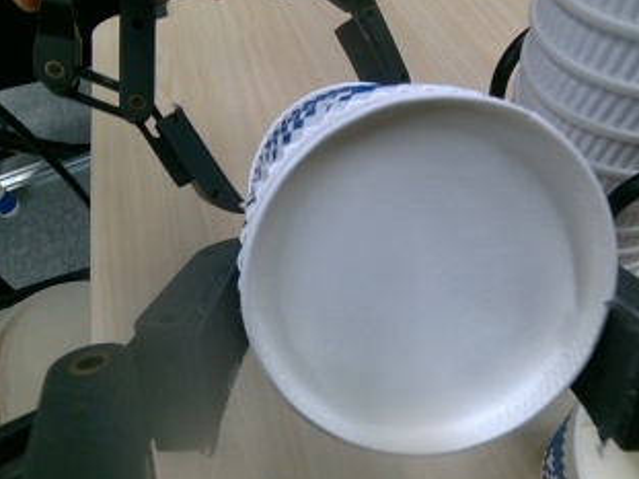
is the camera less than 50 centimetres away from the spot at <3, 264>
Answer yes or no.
No

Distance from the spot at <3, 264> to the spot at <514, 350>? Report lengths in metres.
1.470 metres

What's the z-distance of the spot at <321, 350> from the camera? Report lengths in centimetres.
7.7 centimetres

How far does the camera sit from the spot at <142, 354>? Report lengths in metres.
0.068 metres

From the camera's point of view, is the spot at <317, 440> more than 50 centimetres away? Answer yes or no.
No

